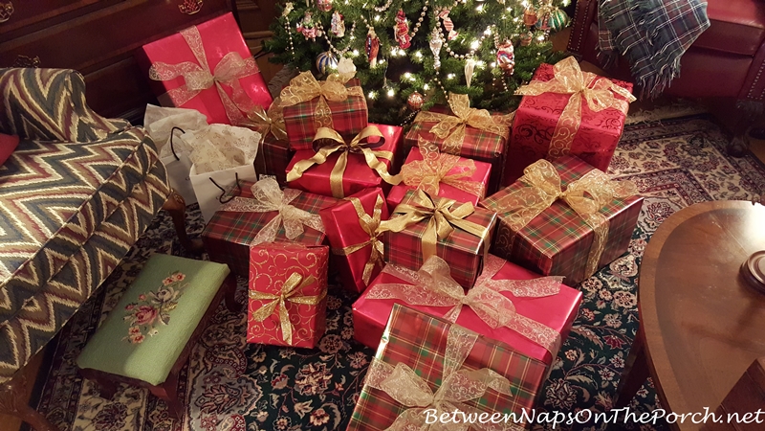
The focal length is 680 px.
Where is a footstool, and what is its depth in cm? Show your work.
Position in the image: (156, 328)
Endpoints: (100, 395), (211, 262)
Span in the image = √((211 − 100)² + (395 − 262)²) = 173 px
Actual span ≈ 34.5 cm
Distance from the camera = focal length × actual span / span in the image = 680 × 34.5 / 173 = 135.6 cm
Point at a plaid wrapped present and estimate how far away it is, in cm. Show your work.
Position in the image: (562, 224)
Endpoints: (499, 222), (639, 213)
Span in the image = √((639 − 499)² + (222 − 213)²) = 140 px
Actual span ≈ 31.4 cm
Distance from the camera = focal length × actual span / span in the image = 680 × 31.4 / 140 = 152.5 cm
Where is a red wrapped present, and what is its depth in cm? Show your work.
Position in the image: (485, 305)
Endpoints: (360, 297), (577, 312)
Span in the image = √((577 − 360)² + (312 − 297)²) = 218 px
Actual span ≈ 44.0 cm
Distance from the camera = focal length × actual span / span in the image = 680 × 44.0 / 218 = 137.2 cm
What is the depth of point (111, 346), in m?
1.33
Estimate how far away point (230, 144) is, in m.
1.76
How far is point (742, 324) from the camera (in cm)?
114.7
